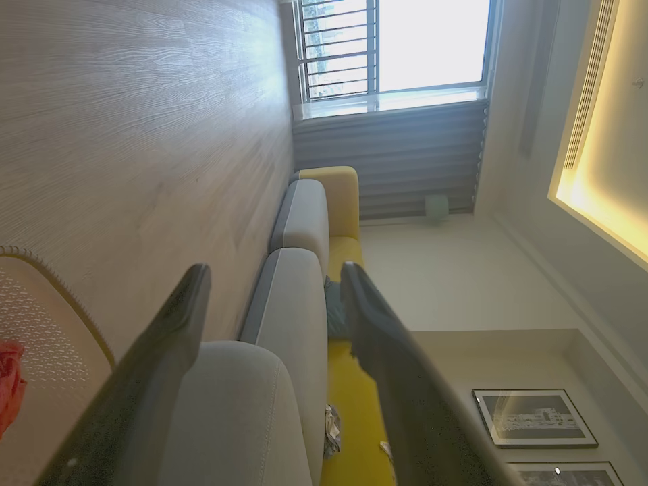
Which one is more in the foreground, the spot at 422,198 or the spot at 190,235? The spot at 190,235
Please compare the spot at 86,238 and the spot at 480,208 and say which is nearer to the camera. The spot at 86,238
Is the camera closer to the spot at 547,239 than to the spot at 91,33? Nope
The spot at 646,354 is how far from the camera? Measure in feet. 7.1 feet
Using depth, how far is the spot at 86,238 from the spot at 646,354? Measure in feet. 9.8 feet
Determine the distance from the spot at 91,33 to the spot at 190,235. Measure in feet. 1.9 feet
